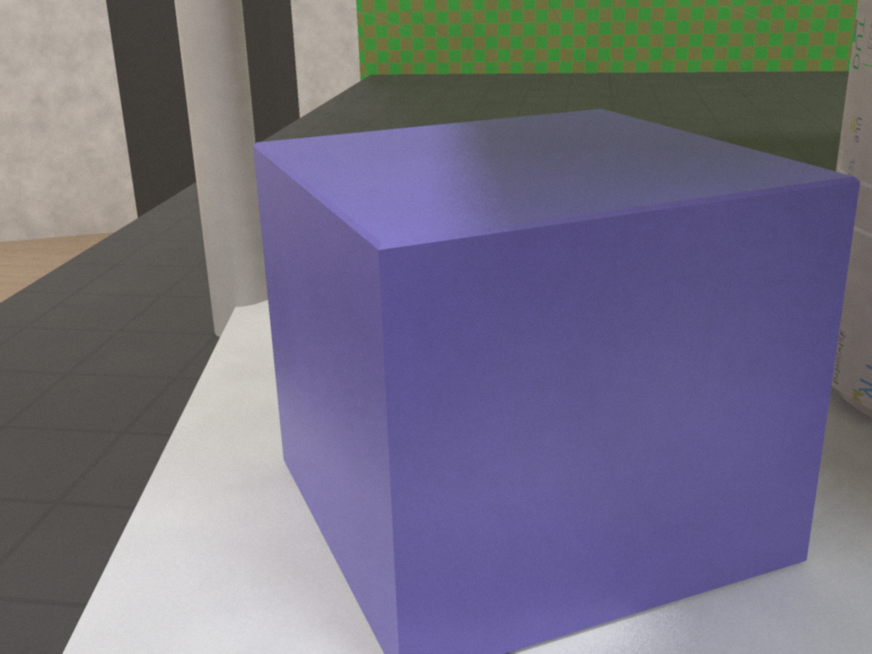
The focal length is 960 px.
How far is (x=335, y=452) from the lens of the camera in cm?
18.5

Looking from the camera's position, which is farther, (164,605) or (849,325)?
(849,325)

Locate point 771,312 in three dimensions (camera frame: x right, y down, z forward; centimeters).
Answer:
(5.9, -0.3, 17.0)

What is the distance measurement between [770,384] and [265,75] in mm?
1377

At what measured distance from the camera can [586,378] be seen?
159mm

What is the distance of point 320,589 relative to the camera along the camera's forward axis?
194mm

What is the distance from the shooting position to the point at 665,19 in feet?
3.24

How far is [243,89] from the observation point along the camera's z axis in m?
0.32

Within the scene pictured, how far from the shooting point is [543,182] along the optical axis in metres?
0.17

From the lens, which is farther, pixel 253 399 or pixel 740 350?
pixel 253 399

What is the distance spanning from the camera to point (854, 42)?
0.799 feet

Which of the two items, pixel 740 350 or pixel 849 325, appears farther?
pixel 849 325

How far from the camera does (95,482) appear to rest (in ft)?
0.85

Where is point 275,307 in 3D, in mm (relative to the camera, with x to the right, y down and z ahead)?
(-37, -4, 218)

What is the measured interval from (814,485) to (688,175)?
68 mm

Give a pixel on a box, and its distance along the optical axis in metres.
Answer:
(549, 365), 0.156 metres

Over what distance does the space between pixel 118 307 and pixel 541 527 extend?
268 mm

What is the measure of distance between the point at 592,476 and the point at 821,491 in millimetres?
84
